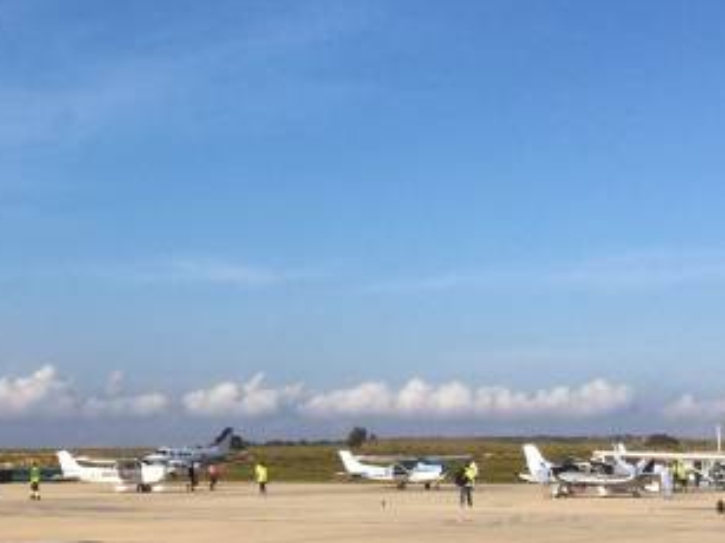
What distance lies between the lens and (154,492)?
74.1 metres

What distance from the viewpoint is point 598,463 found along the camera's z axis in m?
67.0

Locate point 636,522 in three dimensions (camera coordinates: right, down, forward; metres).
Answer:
(8.19, 7.69, 42.84)

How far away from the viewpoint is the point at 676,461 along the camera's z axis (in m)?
73.8

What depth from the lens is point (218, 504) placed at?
57180 mm

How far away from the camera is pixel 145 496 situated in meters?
67.1

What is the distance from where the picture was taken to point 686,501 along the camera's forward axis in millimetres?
61737

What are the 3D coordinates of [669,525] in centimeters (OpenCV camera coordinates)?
(896, 758, 4196)

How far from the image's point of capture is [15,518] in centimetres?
4524

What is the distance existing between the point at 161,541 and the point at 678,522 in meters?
17.9

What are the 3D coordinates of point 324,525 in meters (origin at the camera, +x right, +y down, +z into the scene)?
(-1.12, 7.56, 40.45)

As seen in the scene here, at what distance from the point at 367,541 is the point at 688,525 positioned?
13.0 m

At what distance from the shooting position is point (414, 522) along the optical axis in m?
42.2

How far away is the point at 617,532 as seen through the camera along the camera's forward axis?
3771 centimetres
